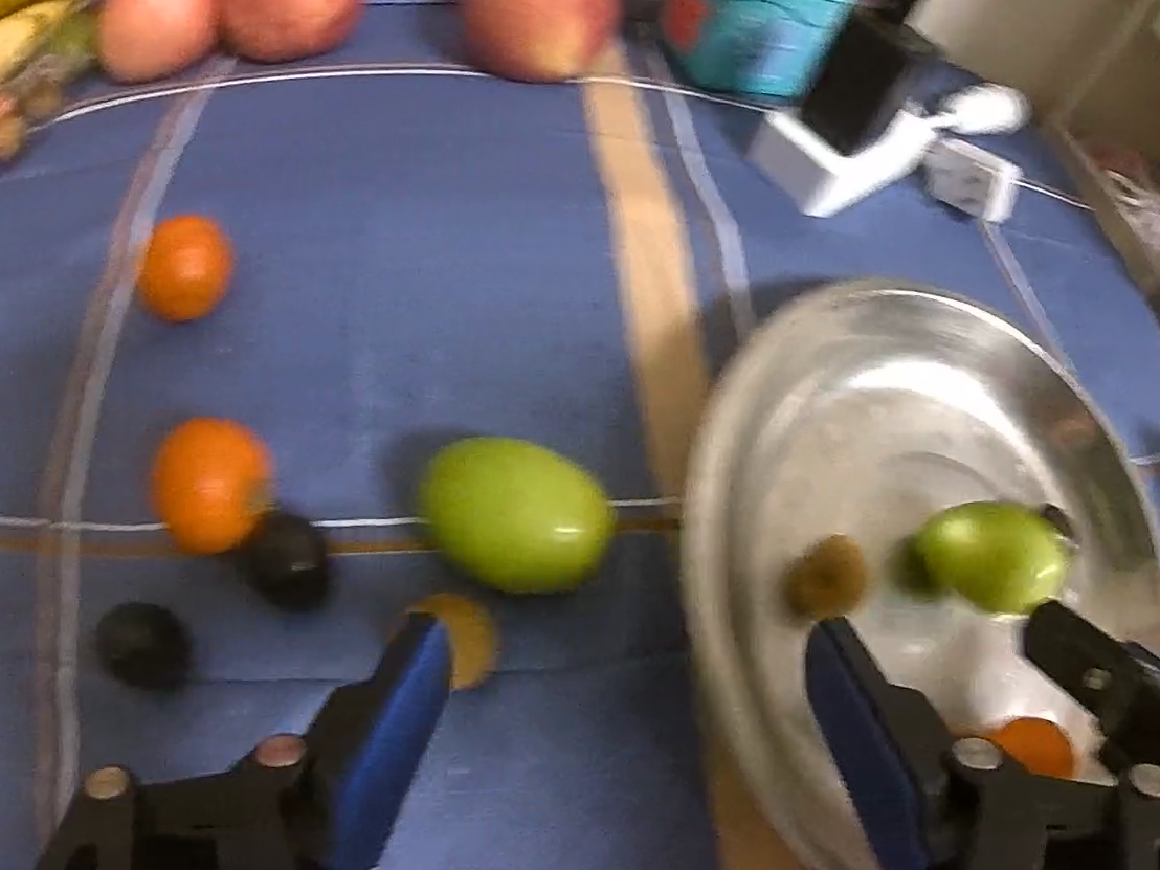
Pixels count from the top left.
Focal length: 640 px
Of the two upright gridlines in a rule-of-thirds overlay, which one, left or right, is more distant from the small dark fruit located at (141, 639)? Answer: right
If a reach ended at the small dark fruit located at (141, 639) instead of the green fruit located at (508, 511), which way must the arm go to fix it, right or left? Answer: right
